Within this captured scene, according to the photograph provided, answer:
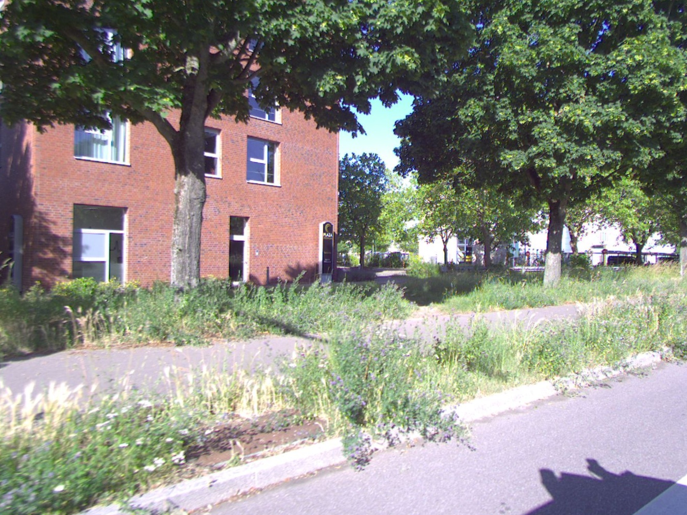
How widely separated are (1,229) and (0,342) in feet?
59.3

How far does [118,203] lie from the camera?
65.4ft

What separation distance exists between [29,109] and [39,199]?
1121 centimetres

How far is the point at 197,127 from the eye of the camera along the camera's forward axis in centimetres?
829

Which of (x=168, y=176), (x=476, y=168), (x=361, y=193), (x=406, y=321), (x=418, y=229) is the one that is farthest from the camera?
(x=418, y=229)

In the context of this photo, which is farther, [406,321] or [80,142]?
[80,142]

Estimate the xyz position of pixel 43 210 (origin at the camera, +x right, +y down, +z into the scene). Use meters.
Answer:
(-10.50, -1.58, 18.11)

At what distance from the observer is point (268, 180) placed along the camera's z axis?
29.1 m

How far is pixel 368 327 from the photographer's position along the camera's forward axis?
8.24 meters

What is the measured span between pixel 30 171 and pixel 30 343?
48.3ft

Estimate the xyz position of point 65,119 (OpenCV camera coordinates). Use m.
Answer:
(-5.31, -2.55, 9.84)

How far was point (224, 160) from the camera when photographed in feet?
76.3

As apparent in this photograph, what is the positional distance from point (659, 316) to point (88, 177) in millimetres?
18661

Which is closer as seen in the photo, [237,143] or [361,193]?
[237,143]

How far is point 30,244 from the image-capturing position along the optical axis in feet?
59.5

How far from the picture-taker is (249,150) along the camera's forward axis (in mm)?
28249

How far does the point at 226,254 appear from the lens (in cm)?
2337

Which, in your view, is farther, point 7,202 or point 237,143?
point 237,143

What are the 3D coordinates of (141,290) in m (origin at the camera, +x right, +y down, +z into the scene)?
(-2.86, 0.45, 7.33)

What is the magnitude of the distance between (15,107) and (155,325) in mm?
4382

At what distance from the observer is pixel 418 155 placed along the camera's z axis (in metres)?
18.7

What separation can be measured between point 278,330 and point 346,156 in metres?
38.4

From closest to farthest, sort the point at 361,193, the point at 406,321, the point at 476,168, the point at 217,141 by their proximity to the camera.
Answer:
the point at 406,321 → the point at 476,168 → the point at 217,141 → the point at 361,193
